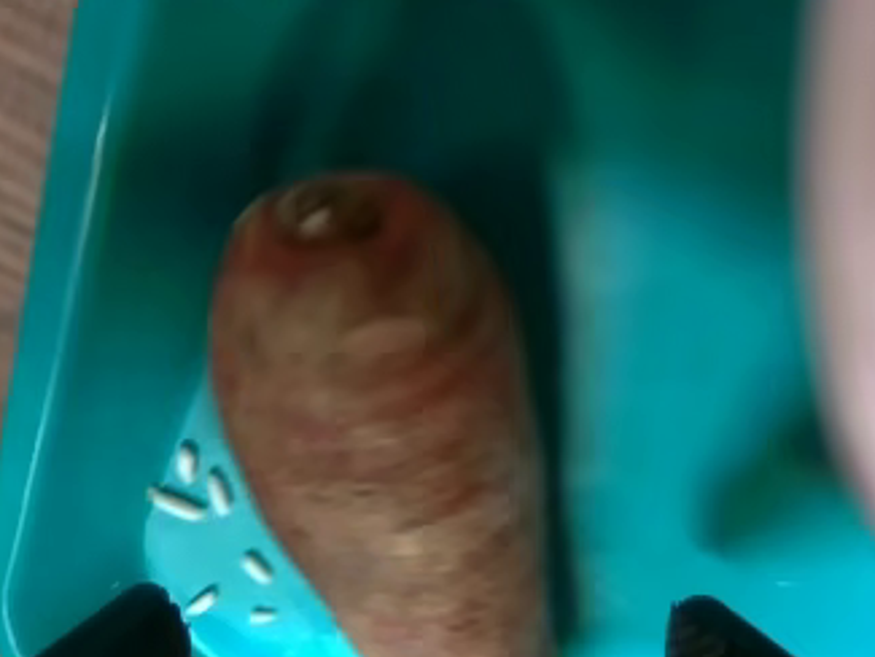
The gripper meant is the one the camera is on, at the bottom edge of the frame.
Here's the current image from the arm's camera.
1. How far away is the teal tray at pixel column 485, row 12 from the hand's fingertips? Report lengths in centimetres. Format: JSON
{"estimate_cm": 6.4}
